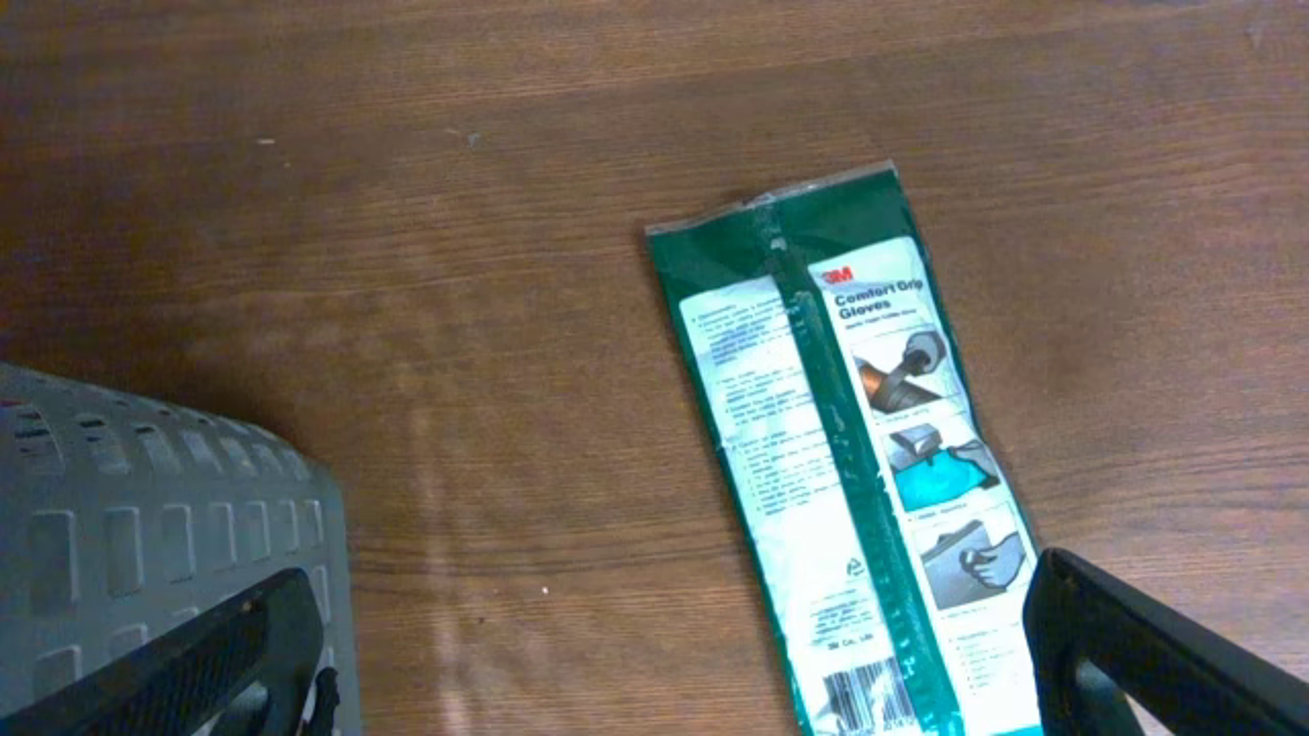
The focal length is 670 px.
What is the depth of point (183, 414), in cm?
25.9
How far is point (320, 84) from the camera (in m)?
0.40
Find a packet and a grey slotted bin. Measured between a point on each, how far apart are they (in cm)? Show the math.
Packet: pixel (880, 510), depth ≈ 32.6 cm
Grey slotted bin: pixel (166, 503), depth ≈ 21.6 cm
Gap across the image ≈ 27.2 cm
Depth gap = 32.6 − 21.6 = 11.0 cm
Straight-line distance = √(gap across the image² + depth gap²) = √(27.2² + 11.0²) = 29.3 cm
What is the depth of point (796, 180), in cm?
36.9
